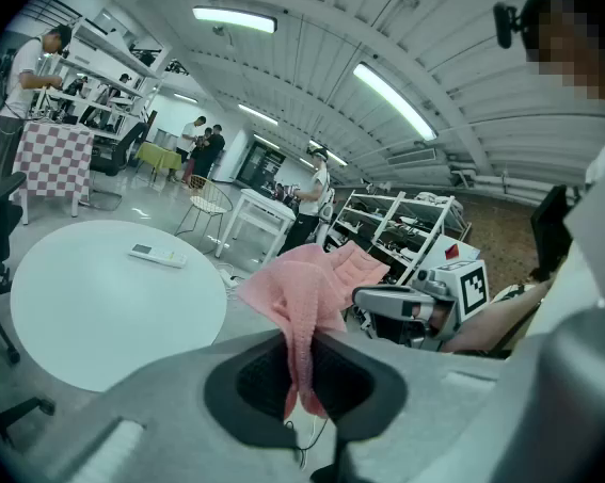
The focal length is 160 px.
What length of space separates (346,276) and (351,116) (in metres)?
3.03

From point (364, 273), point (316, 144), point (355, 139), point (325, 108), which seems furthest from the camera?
point (316, 144)

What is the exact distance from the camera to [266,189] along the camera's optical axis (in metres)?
4.33

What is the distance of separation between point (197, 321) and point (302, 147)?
499.7 centimetres

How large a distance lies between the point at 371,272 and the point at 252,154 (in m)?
4.32

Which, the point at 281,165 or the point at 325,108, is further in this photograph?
the point at 281,165

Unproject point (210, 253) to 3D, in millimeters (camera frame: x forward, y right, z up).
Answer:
(1626, -1007, -123)

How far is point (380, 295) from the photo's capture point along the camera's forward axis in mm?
179

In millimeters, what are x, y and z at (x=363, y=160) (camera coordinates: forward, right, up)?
(3904, 1603, 2155)

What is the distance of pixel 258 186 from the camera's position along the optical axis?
4375mm

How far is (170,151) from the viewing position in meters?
2.46

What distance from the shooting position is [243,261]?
1853 millimetres

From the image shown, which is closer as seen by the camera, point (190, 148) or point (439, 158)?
point (439, 158)

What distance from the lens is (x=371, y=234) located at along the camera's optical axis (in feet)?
9.17

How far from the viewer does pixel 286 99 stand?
302.7cm

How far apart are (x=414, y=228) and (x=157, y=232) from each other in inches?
97.06

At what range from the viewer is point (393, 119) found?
2104mm

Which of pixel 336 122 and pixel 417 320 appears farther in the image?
pixel 336 122

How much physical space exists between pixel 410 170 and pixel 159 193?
459.3 centimetres

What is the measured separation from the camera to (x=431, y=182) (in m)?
2.52

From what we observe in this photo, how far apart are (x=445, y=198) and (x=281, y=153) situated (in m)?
4.03

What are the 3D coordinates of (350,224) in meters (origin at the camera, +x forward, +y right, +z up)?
(3.899, 1.185, 0.428)

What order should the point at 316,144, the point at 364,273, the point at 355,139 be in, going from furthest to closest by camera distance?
the point at 316,144, the point at 355,139, the point at 364,273
